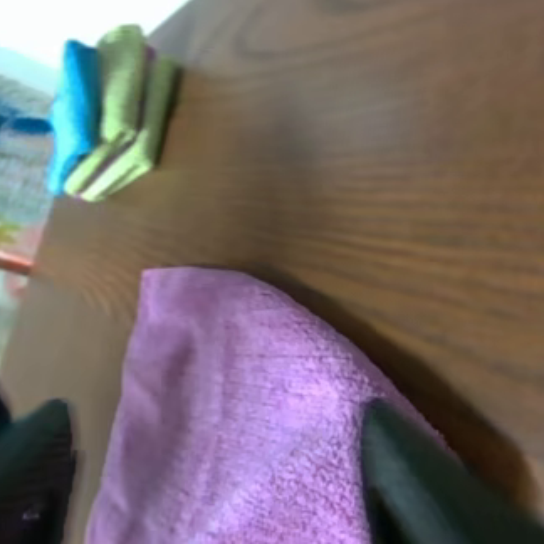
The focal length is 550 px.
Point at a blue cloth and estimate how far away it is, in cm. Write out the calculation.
Pixel: (74, 109)
Opposite edges: (72, 169), (78, 42)
Size in pixels = √((78 - 72)² + (169 - 42)²) = 127 px
Actual size ≈ 12.6 cm
Depth = focal length · actual size / size in pixels = 550 · 12.6 / 127 = 54.6 cm
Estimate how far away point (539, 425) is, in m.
0.15
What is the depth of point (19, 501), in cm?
7.1
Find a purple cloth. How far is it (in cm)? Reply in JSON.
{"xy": [251, 385], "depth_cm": 26.6}
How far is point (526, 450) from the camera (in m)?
0.15
